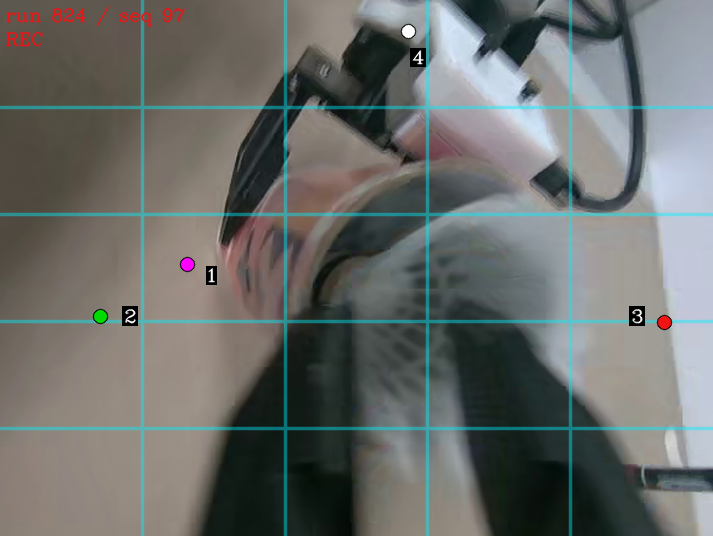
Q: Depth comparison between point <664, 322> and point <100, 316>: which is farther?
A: point <664, 322>
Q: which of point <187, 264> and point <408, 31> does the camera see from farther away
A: point <187, 264>
